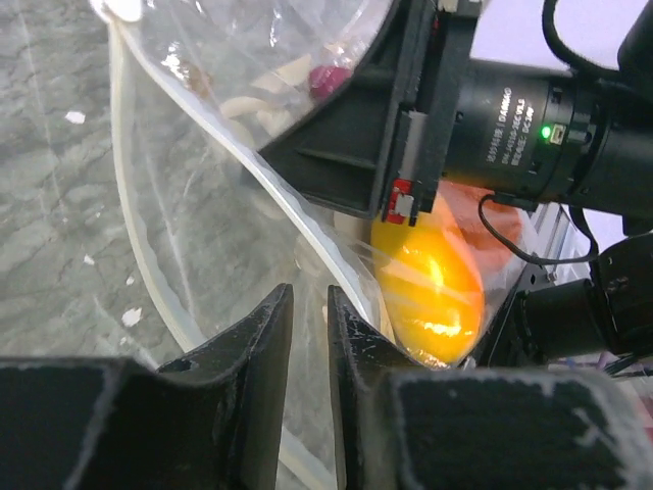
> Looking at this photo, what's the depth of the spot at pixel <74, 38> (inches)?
7.6 inches.
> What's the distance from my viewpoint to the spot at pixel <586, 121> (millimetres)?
156 millimetres.
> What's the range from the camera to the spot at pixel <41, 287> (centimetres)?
14.9 centimetres.
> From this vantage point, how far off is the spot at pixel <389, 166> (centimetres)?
17.1 centimetres.
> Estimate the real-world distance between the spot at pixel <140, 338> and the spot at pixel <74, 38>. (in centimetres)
14.9 centimetres.
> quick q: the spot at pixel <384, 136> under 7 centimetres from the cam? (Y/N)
N.
